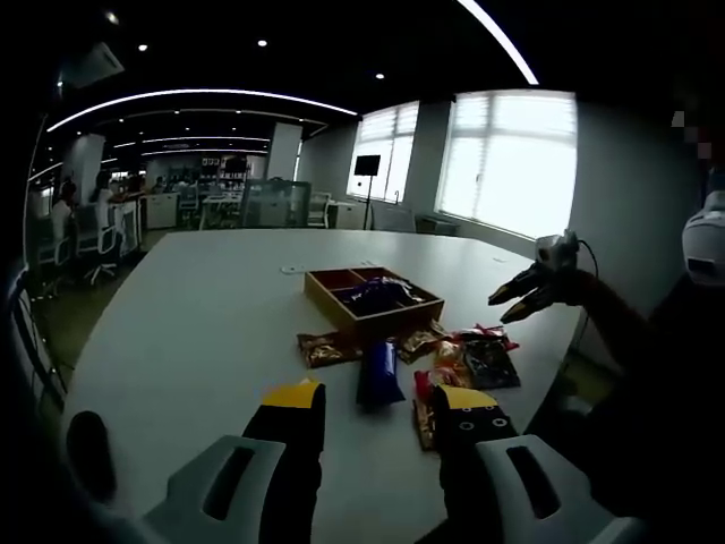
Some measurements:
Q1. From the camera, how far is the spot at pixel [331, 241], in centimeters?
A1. 95.8 cm.

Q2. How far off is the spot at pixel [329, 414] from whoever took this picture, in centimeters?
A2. 21.6 cm.

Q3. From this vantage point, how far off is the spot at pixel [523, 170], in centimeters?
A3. 202.5 cm.

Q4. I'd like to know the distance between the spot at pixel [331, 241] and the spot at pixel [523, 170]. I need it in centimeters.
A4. 230.5 cm.

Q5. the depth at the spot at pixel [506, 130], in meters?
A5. 2.076 m.

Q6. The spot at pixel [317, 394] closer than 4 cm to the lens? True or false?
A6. False.

